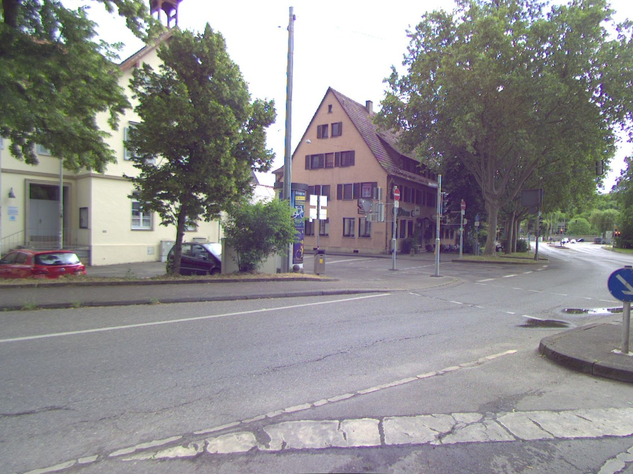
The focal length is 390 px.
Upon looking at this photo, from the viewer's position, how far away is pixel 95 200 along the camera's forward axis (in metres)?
21.4

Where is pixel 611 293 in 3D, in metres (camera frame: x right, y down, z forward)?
(3.74, 0.69, 4.68)

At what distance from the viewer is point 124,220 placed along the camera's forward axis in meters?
22.4

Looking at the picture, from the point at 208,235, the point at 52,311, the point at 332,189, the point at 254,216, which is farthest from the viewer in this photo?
the point at 332,189

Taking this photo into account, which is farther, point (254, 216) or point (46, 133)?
point (46, 133)

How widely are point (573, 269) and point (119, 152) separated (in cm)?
2501

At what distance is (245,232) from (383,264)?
1049 centimetres

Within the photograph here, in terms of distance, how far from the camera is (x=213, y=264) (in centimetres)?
1585

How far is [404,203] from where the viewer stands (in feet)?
116

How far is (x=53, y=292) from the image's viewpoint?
333 inches

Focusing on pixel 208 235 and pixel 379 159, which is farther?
pixel 379 159

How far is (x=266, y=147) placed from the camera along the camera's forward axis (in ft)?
38.6

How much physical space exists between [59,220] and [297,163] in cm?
2144

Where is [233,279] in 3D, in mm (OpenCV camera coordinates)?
(-2301, 1142, 11029)

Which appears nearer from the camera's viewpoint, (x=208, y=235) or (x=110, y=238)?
(x=110, y=238)

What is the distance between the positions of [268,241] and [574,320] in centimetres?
847

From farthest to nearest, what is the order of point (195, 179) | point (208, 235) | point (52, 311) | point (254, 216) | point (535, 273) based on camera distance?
point (208, 235) > point (535, 273) > point (254, 216) > point (195, 179) > point (52, 311)

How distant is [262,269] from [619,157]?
283 feet

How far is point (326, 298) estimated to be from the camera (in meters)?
9.21

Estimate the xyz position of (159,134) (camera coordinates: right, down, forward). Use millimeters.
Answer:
(-3964, -2502, 10244)

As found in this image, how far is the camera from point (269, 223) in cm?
1195

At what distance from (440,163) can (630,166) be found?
58.3 meters

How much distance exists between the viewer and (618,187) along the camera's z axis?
230 ft
